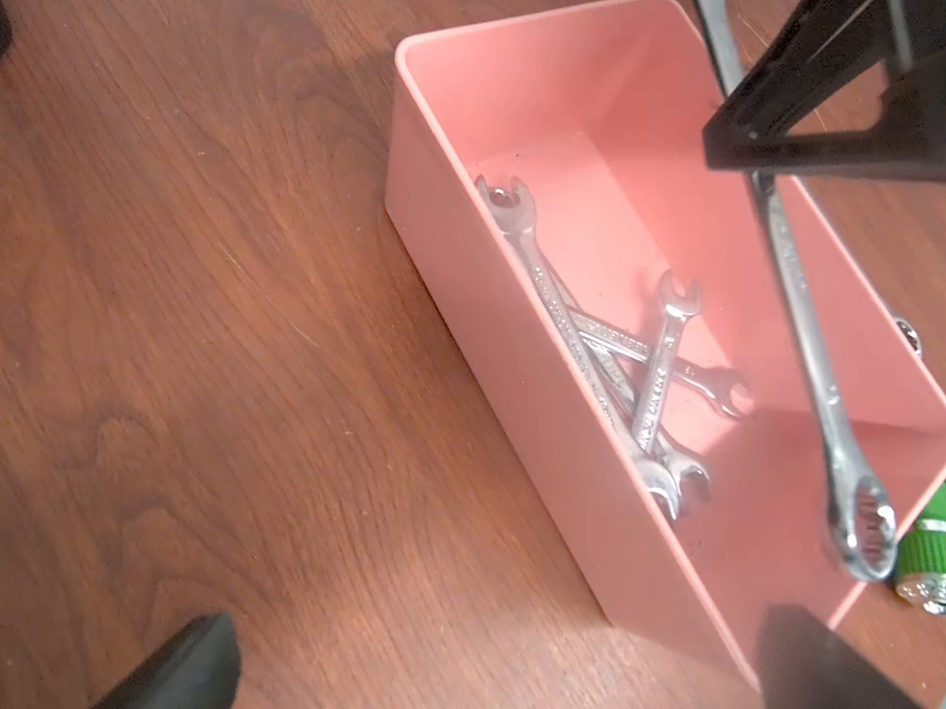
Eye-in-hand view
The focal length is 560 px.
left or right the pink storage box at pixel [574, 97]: Right
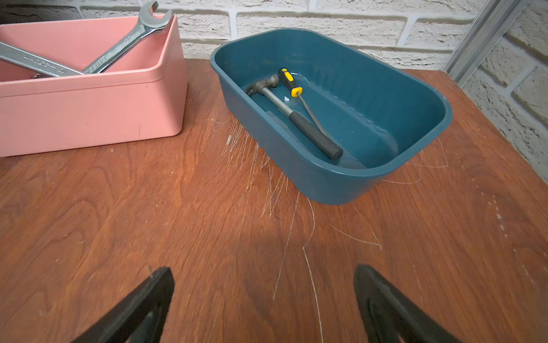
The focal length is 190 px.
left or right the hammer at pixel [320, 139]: Right
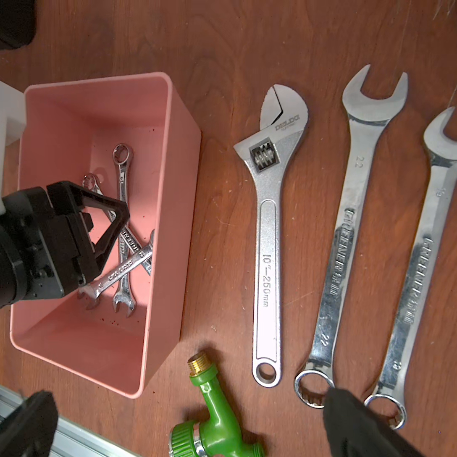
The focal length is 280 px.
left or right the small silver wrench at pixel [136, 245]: Left
